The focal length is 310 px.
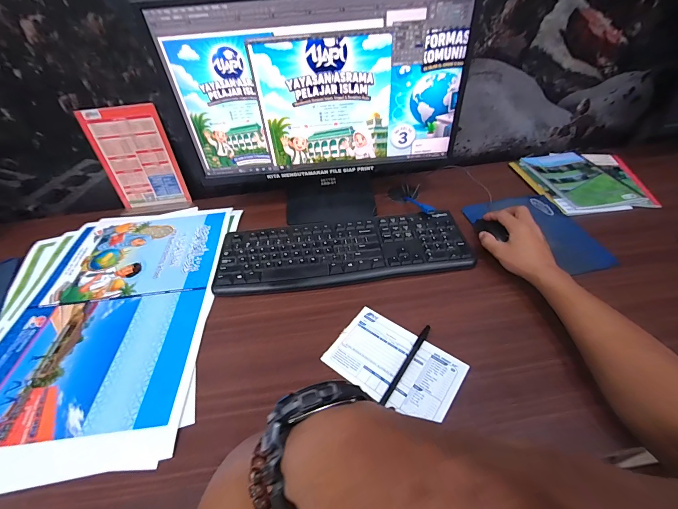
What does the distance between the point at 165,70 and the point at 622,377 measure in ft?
2.441

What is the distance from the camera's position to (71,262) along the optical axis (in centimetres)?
58.8

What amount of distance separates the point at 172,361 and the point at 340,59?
1.709 feet

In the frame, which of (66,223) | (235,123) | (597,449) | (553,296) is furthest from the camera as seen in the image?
(66,223)

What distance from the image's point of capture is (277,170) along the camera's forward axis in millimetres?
615

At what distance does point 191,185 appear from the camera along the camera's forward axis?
71.7cm

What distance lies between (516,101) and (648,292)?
46.5 centimetres

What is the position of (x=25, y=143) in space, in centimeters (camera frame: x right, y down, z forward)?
(-64.2, -22.6, 63.2)

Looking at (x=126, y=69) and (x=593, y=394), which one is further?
(x=126, y=69)

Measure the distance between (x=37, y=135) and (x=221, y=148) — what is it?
0.394m

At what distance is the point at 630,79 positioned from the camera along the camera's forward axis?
2.331 feet

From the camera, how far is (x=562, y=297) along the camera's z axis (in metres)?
0.415

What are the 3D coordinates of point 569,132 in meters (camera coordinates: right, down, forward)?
(0.580, -0.307, 0.780)

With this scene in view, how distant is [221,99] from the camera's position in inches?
20.57

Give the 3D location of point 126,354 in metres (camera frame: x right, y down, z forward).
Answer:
(-0.305, 0.143, 0.443)

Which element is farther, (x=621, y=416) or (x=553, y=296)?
(x=553, y=296)

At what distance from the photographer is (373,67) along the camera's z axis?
19.96 inches

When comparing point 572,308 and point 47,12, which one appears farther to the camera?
point 47,12

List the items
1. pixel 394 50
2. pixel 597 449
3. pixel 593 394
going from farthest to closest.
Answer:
pixel 394 50 > pixel 593 394 > pixel 597 449

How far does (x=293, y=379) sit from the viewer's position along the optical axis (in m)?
0.416

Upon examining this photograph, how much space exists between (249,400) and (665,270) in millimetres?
691

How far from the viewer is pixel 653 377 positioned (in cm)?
31.9

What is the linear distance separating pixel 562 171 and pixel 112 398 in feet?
3.068
